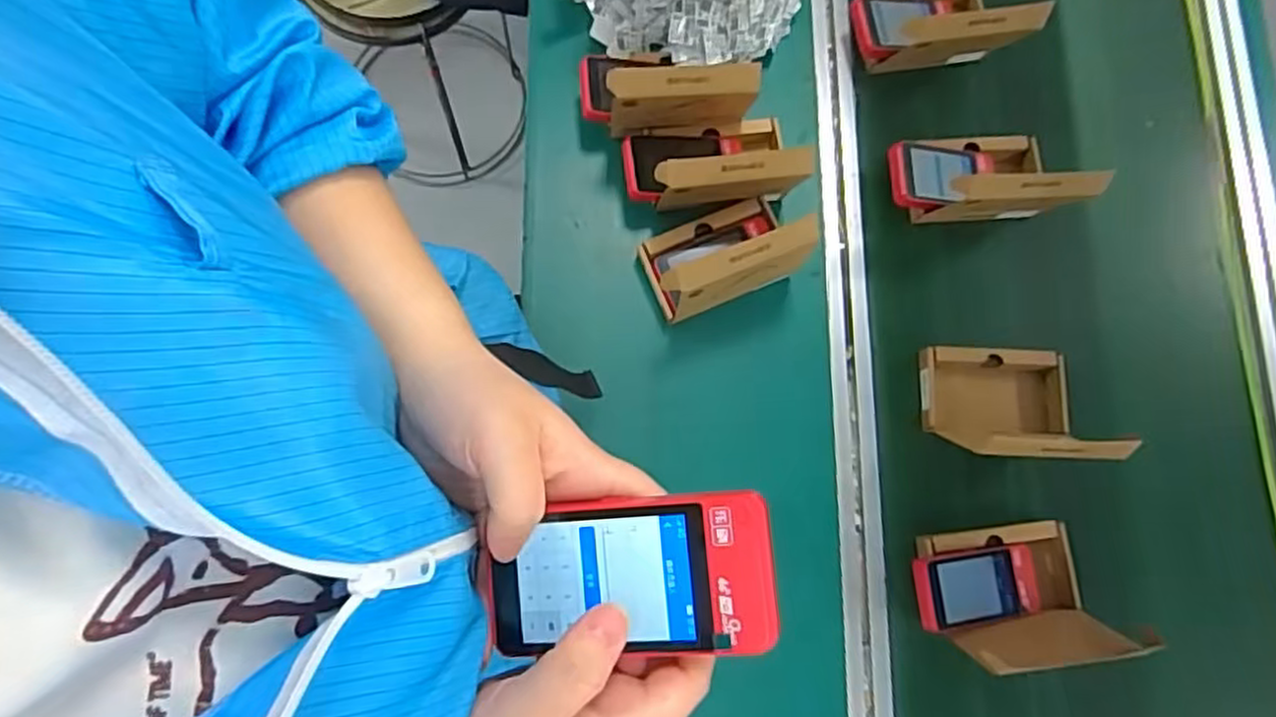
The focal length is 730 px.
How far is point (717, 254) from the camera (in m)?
0.620
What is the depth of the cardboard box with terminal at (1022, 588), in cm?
64.3
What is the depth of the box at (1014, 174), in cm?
70.7
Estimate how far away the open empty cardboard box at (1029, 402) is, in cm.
67.6
